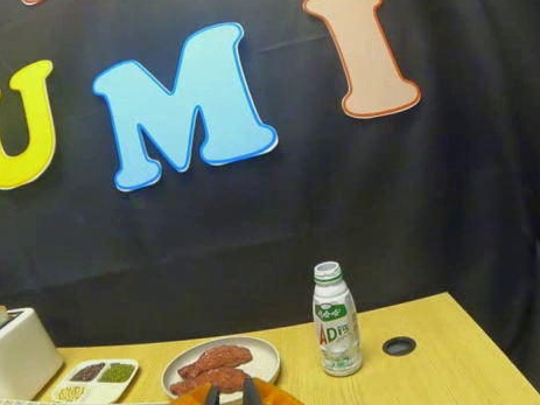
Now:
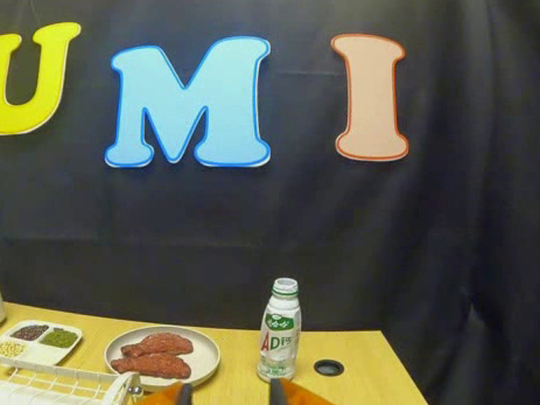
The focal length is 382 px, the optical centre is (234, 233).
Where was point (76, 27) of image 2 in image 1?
[47, 63]
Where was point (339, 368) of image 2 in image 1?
[411, 344]
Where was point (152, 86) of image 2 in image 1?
[139, 101]
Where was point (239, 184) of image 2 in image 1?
[256, 176]
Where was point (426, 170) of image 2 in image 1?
[445, 110]
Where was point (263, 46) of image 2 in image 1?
[235, 29]
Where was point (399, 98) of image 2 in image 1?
[392, 44]
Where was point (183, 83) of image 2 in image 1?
[168, 88]
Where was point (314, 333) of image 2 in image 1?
[375, 311]
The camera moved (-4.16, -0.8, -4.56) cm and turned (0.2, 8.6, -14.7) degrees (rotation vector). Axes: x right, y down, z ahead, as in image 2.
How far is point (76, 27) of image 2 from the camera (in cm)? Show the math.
In image 1: (47, 63)
Lens distortion: too large to triangulate
Depth by eye ≈ 68.3 cm
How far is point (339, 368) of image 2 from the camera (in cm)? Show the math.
In image 1: (411, 344)
Lens distortion: too large to triangulate
Depth by eye ≈ 60.9 cm
